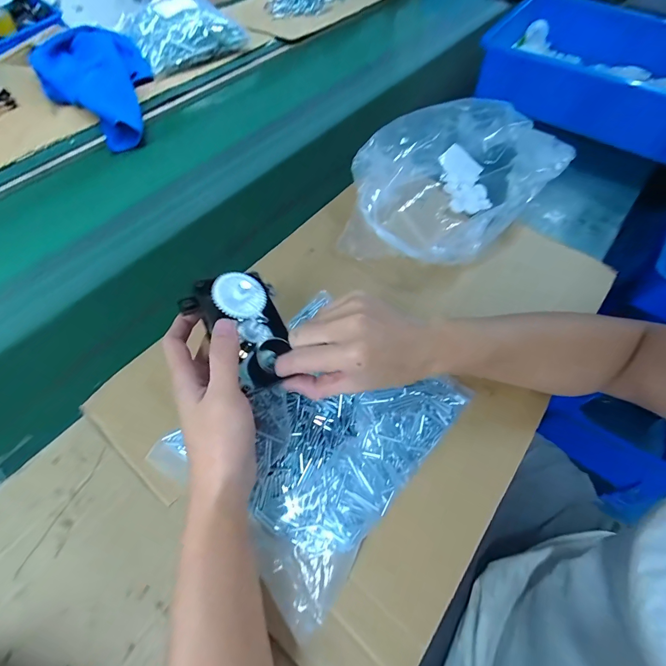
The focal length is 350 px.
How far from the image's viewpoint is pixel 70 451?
32.0cm

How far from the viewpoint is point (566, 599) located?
11.53 inches

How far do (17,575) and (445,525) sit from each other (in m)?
0.351

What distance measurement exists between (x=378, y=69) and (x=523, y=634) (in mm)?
1251

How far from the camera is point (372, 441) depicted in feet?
1.010

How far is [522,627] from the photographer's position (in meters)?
0.309

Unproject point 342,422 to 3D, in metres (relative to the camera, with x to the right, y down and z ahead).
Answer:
(0.008, 0.082, 0.322)

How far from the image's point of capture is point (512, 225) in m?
0.436

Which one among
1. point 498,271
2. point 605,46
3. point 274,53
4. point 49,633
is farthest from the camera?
point 274,53

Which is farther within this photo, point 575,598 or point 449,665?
point 449,665

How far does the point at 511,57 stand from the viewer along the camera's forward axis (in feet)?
1.770

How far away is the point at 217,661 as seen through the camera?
201 millimetres

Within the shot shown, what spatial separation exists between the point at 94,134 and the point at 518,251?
71.2 centimetres

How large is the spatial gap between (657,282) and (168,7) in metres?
1.107

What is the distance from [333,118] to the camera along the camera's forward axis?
3.148 ft

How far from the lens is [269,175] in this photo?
45.9 cm

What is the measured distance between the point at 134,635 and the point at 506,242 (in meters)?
0.526

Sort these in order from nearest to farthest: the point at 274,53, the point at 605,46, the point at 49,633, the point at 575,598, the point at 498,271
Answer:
the point at 49,633
the point at 575,598
the point at 498,271
the point at 605,46
the point at 274,53

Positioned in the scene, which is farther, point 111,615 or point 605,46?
point 605,46

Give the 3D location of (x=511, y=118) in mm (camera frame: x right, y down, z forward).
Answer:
(260, -312, 496)

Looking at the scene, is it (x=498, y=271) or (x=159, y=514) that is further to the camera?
(x=498, y=271)

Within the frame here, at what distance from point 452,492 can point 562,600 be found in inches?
4.40

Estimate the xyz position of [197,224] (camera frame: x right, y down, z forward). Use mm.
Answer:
(-180, -144, 457)
